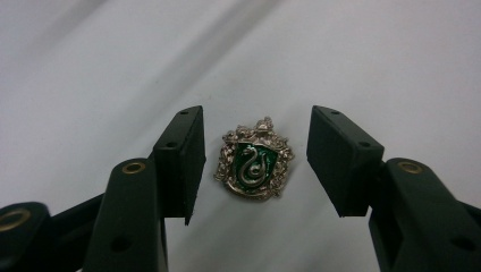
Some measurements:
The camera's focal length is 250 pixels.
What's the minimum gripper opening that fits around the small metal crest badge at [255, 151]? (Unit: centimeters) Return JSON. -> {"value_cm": 3.2}
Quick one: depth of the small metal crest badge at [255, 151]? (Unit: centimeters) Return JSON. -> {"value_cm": 11.4}
